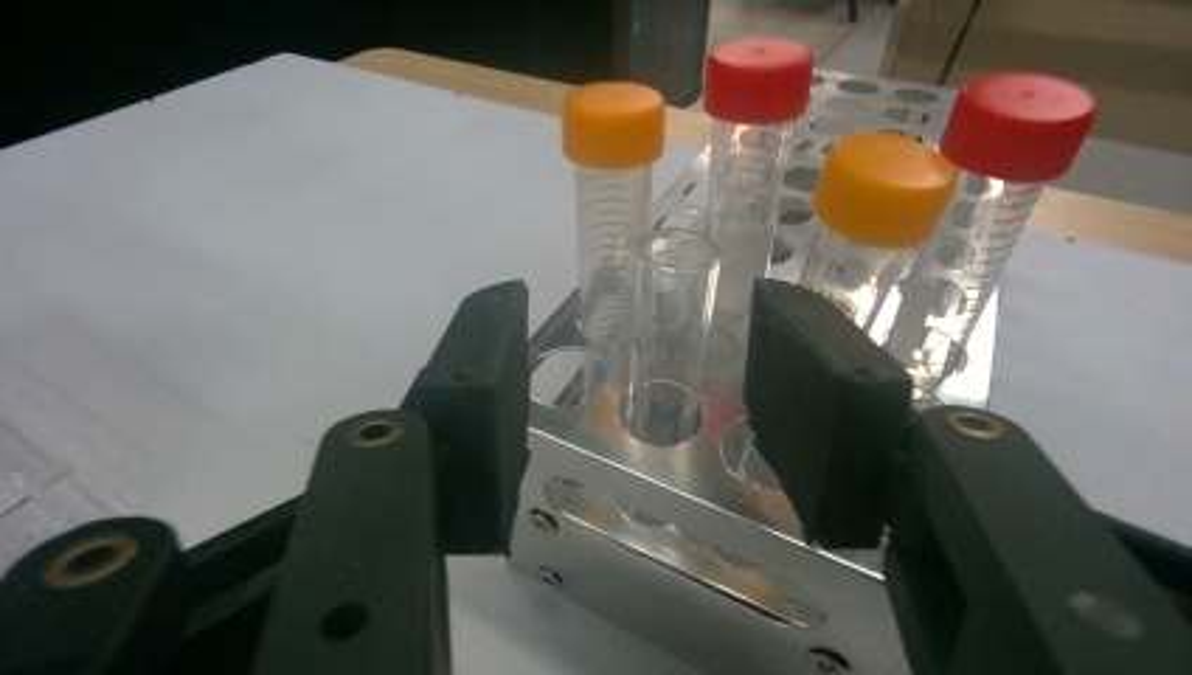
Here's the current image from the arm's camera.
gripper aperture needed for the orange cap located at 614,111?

Roughly 0.8 inches.

